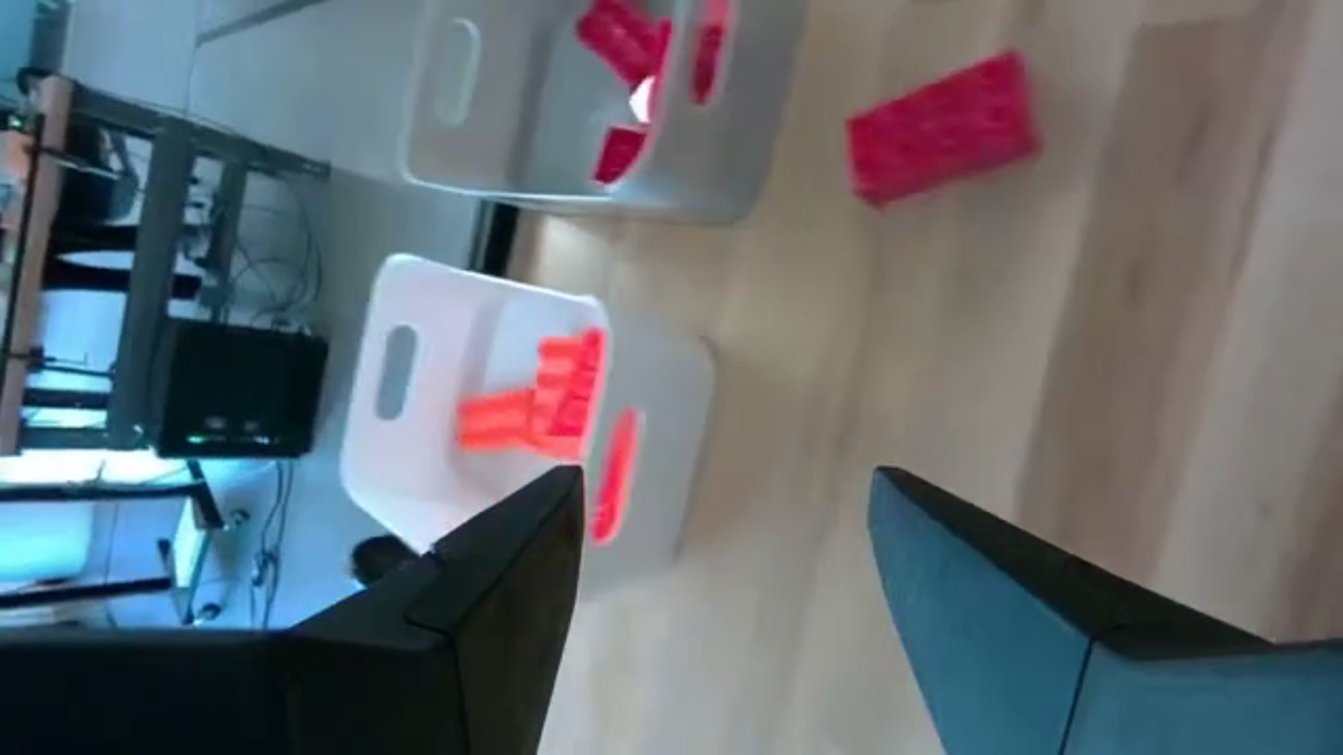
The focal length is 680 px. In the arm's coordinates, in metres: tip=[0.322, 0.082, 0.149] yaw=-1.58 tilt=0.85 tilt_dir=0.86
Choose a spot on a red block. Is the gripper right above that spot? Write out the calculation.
Red block: pixel (949, 133)
Going straight down, the gripper lands at: (1019, 495)
Offset right in the picture ≈ -0.008 m
Offset up in the picture ≈ 0.125 m
Picture right, in the arm's axes = (cos(yaw), sin(yaw)) = (cos(-1.58), sin(-1.58)) = (-0.009, -1.000)
Picture up, in the arm's axes = (-sin(yaw), cos(yaw)) = (1.000, -0.009)
Move = offset right × picture right + offset up × picture up = -0.008 × (-0.009, -1.000) + 0.125 × (1.000, -0.009) = (0.125, 0.007) m
Goal = tip + move = (0.322, 0.082) + (0.125, 0.007) = (0.447, 0.089) m
Distance to move = √(0.125² + 0.007²) = 0.125 m
Lined up (within 0.02 m)? 0.125 ≥ 0.02, so no
